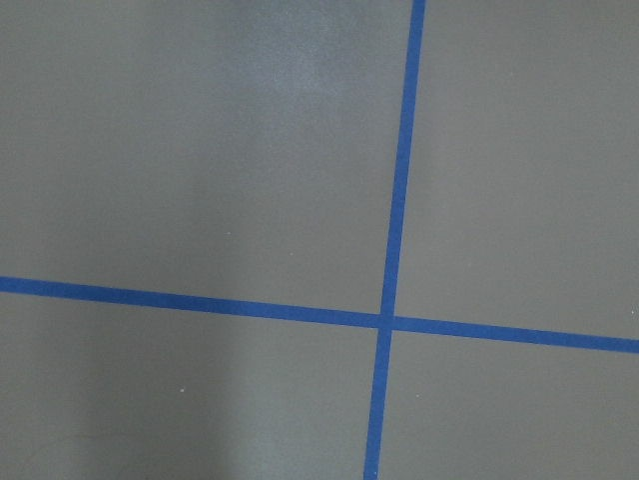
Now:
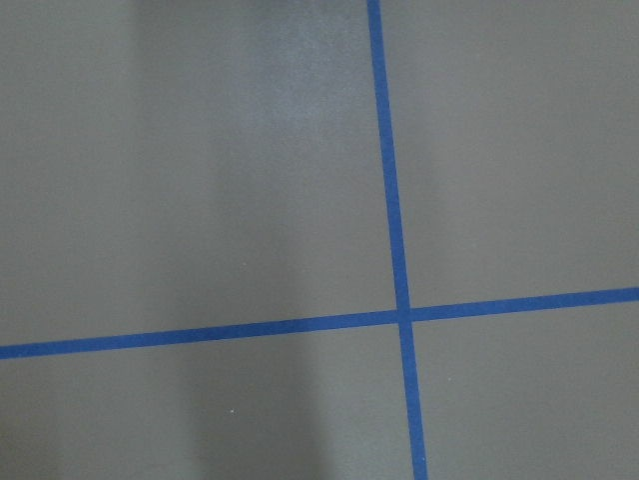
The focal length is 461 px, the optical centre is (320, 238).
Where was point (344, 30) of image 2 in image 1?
[385, 13]
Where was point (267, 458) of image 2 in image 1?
[210, 448]
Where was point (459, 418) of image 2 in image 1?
[419, 436]
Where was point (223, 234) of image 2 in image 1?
[211, 197]
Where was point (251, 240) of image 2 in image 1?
[241, 210]
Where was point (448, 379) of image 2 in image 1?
[416, 395]
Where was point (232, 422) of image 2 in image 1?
[179, 403]
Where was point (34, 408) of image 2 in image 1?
out of view
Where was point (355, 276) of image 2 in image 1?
[344, 272]
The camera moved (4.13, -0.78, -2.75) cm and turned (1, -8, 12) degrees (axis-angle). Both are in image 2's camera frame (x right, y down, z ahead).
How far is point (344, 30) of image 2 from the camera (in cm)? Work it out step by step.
Match in image 1: (385, 13)
Lens distortion: small
With the camera's turn undone = (385, 13) rotated by (-1, 8, -12) degrees = (402, 2)
Parallax in x = 402 − 344 = 58 px
Pixels from centre = 402 − 320 = 82 px
Depth = (focal length × move right − pixels from centre × move ahead) ÷ parallax = (461 × 4.13 − 82 × (-2.75)) ÷ 58 = (1903.93 − (-225.5)) ÷ 58 = 2129.43 ÷ 58 = 36.7 cm
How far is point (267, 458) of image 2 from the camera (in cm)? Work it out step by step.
Match in image 1: (210, 448)
Lens distortion: small
With the camera's turn undone = (210, 448) rotated by (-1, 8, -12) degrees = (321, 466)
Parallax in x = 321 − 267 = 54 px
Pixels from centre = 321 − 320 = 1 px
Depth = (focal length × move right − pixels from centre × move ahead) ÷ parallax = (461 × 4.13 − 1 × (-2.75)) ÷ 54 = (1903.93 − (-2.75)) ÷ 54 = 1906.68 ÷ 54 = 35.3 cm
